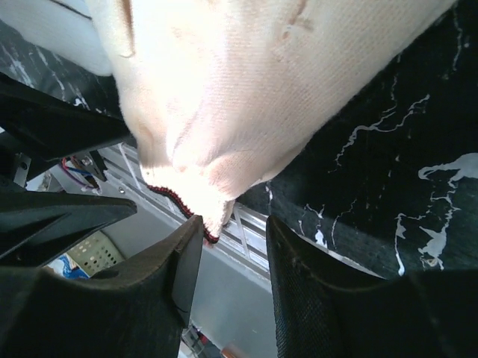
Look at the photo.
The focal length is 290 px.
Given the gripper's current pointing direction, how far ahead of the fingertips is the cream glove at 229,83 in millimeters? Format: JSON
Answer: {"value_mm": 11}
lateral delta fingertips to the cream glove at 229,83
Give it in millimeters. Format: JSON Use signs: + is right.
Answer: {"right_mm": -1}
